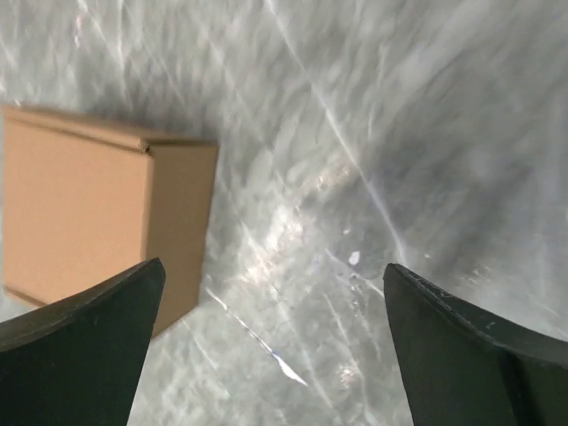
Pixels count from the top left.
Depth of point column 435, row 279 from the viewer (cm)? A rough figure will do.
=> ~20cm
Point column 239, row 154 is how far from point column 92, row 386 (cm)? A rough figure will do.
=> ~16cm
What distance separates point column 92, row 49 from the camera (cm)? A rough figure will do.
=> ~26cm
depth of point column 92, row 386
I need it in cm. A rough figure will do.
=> ~10cm
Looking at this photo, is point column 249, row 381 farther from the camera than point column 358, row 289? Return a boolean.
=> True
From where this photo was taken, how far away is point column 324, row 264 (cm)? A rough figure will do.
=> ~22cm
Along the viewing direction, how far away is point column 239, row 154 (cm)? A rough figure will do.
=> ~23cm
